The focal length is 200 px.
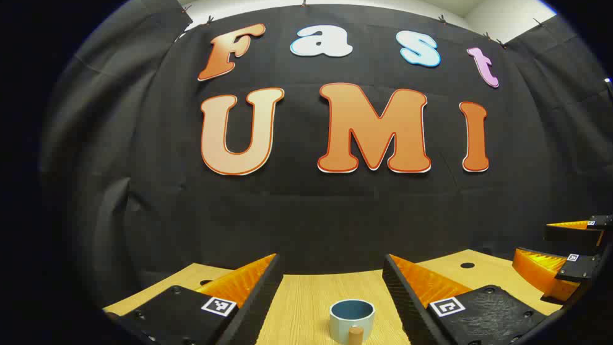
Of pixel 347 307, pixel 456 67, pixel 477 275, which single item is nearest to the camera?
pixel 347 307

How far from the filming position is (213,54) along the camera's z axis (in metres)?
0.631

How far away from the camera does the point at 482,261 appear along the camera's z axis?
1.525ft

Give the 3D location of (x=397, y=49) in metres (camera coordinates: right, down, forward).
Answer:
(0.341, -0.552, 0.574)

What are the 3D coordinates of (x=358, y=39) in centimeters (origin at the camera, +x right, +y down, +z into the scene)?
(18.2, -58.6, 58.7)

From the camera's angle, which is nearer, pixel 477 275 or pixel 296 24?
pixel 477 275

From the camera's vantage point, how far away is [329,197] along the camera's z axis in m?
0.598

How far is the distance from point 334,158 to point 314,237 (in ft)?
0.962

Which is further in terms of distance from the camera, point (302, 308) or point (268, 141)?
point (268, 141)

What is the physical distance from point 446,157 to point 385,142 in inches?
9.54

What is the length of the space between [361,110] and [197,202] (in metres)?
0.671

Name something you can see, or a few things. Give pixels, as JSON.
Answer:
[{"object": "small cork-coloured cylinder", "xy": [355, 339]}]

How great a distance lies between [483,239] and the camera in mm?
542

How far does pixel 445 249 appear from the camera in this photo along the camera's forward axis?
564mm

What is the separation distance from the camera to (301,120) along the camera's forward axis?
602 mm

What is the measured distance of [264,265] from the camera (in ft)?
0.414

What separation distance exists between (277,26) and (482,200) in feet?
3.863

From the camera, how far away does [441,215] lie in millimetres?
565
